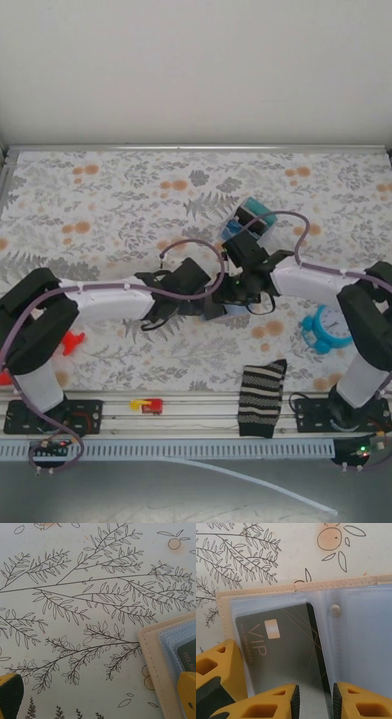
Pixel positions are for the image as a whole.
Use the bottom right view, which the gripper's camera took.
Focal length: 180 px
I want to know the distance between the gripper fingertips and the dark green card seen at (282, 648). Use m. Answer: approximately 0.033 m
